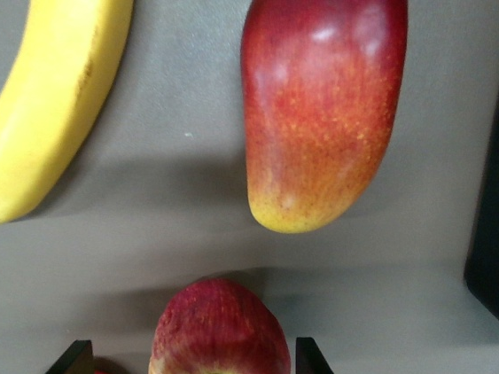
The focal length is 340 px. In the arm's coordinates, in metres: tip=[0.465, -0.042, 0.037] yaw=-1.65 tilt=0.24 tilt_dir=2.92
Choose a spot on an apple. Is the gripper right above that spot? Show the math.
Apple: at (221, 366)
Where the gripper would land: (196, 346)
Offset right in the picture ≈ 0.012 m
Offset up in the picture ≈ 0.000 m
Picture right, in the arm's axes = (cos(yaw), sin(yaw)) = (cos(-1.65), sin(-1.65)) = (-0.079, -0.997)
Picture up, in the arm's axes = (-sin(yaw), cos(yaw)) = (0.997, -0.079)
Move = offset right × picture right + offset up × picture up = 0.012 × (-0.079, -0.997) + 0.000 × (0.997, -0.079) = (-0.001, -0.012) m
Goal = tip + move = (0.465, -0.042) + (-0.001, -0.012) = (0.464, -0.054) m
Length of the move = √((-0.001)² + (-0.012)²) = 0.012 m
Lined up (within 0.02 m)? 0.012 < 0.02, so yes
